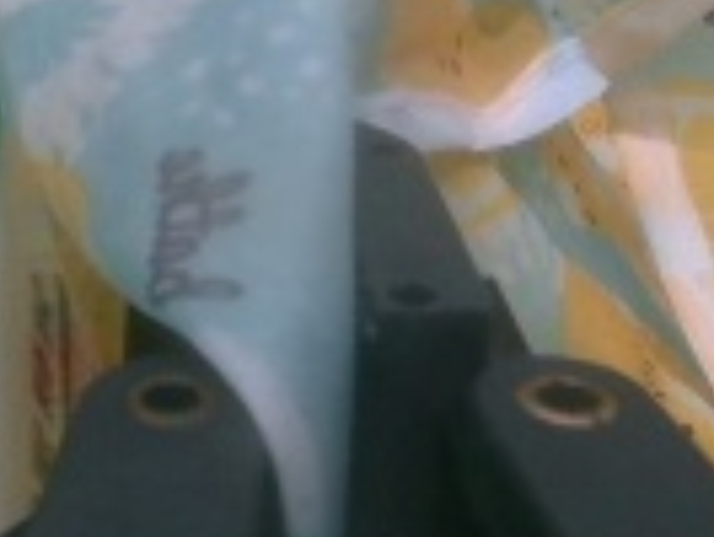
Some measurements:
is the camera less than 100mm away from the spot at pixel (448, 464)
Yep
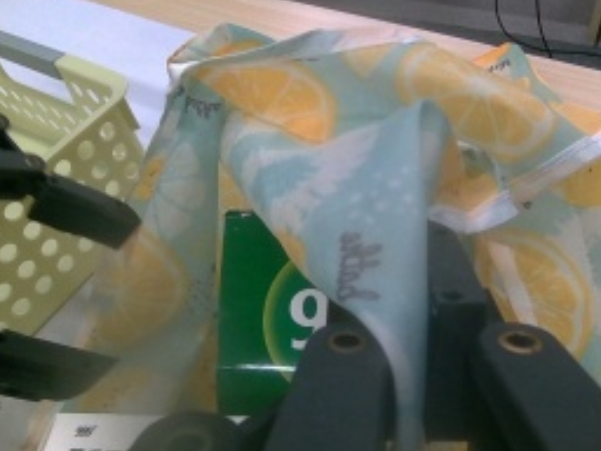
is the camera less than 100mm away from the spot at pixel (43, 346)
Nope
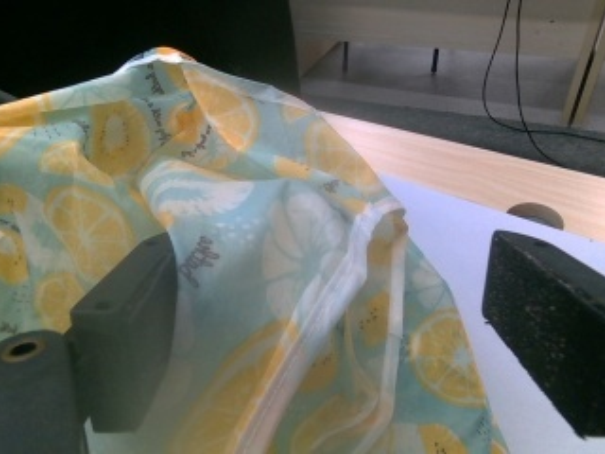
is the camera less than 27mm away from the spot at pixel (33, 390)
Nope
